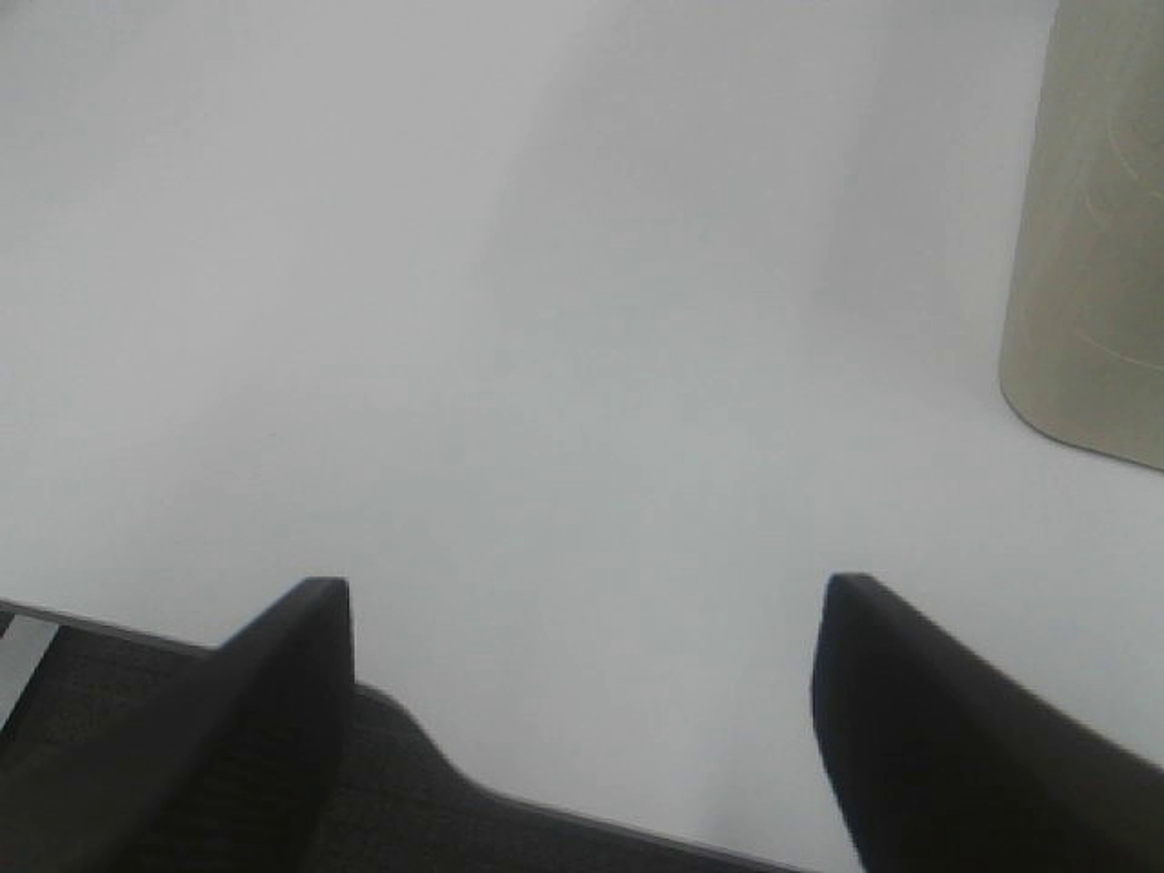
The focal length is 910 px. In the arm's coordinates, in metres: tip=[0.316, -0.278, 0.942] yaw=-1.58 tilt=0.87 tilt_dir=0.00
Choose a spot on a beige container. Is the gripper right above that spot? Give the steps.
Beige container: at (1092, 219)
Going straight down, the gripper lands at: (574, 803)
Error right in the picture ≈ 0.167 m
Error up in the picture ≈ 0.162 m
Picture right, in the arm's axes = (cos(yaw), sin(yaw)) = (cos(-1.58), sin(-1.58)) = (-0.009, -1.000)
Picture up, in the arm's axes = (-sin(yaw), cos(yaw)) = (1.000, -0.009)
Move = error right × picture right + error up × picture up = 0.167 × (-0.009, -1.000) + 0.162 × (1.000, -0.009) = (0.160, -0.168) m
Goal = tip + move = (0.316, -0.278) + (0.160, -0.168) = (0.476, -0.446) m
Length of the move = √(0.160² + (-0.168)²) = 0.232 m
Lined up (within 0.02 m)? 0.232 ≥ 0.02, so no
